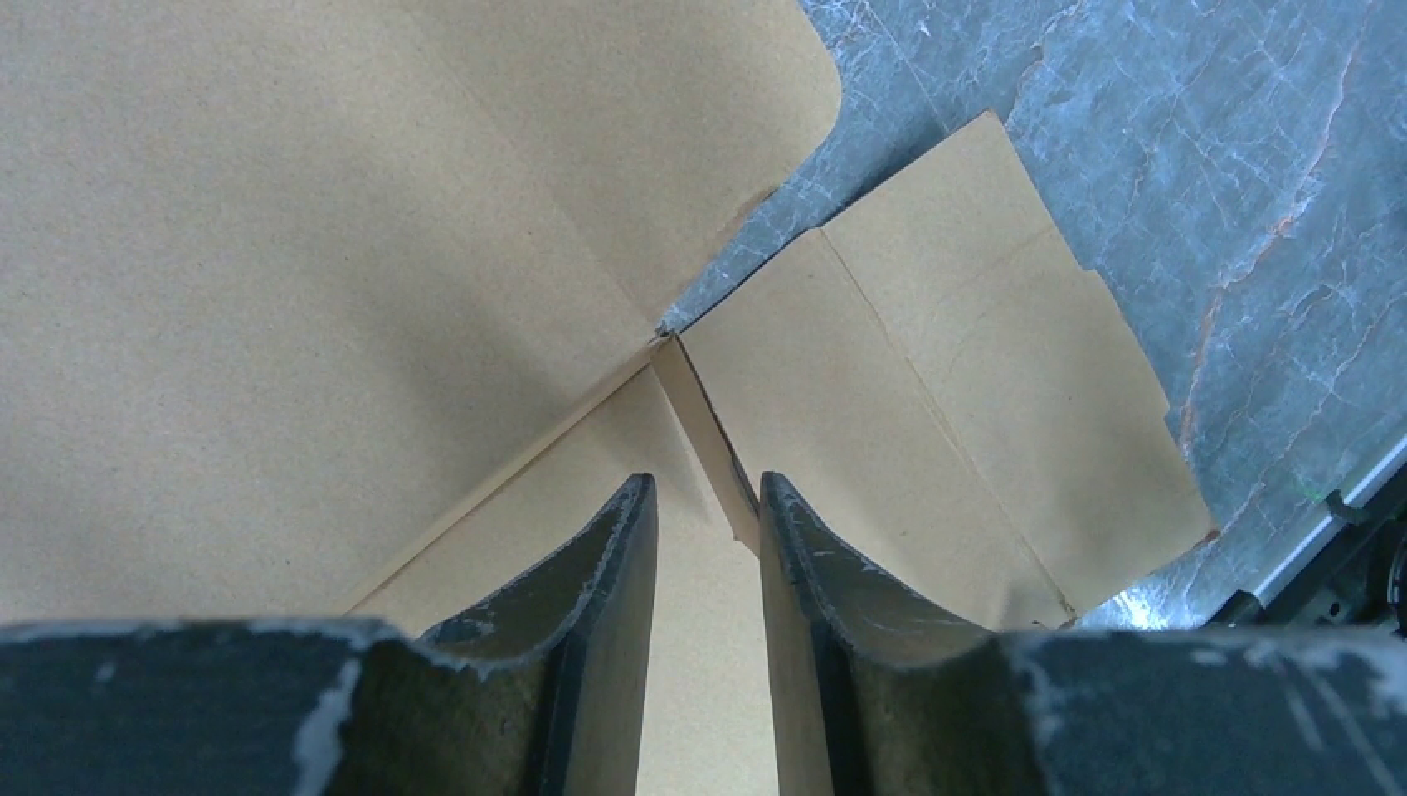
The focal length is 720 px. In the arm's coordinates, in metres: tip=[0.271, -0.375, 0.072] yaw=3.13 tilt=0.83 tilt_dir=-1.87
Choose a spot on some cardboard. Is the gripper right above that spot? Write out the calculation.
Cardboard: at (369, 211)
Spot straight below the gripper: (645, 445)
Error right in the image ≈ -0.070 m
Error up in the image ≈ 0.063 m
Image right, in the arm's axes = (cos(yaw), sin(yaw)) = (cos(3.13), sin(3.13)) = (-1.000, 0.012)
Image up, in the arm's axes = (-sin(yaw), cos(yaw)) = (-0.012, -1.000)
Move = error right * image right + error up * image up = -0.070 * (-1.000, 0.012) + 0.063 * (-0.012, -1.000) = (0.069, -0.064) m
Target = tip + move = (0.271, -0.375) + (0.069, -0.064) = (0.340, -0.439) m
Length of the move = sqrt(0.069^2 + (-0.064)^2) = 0.094 m
Lined up (within 0.02 m)? 0.094 >= 0.02, so no
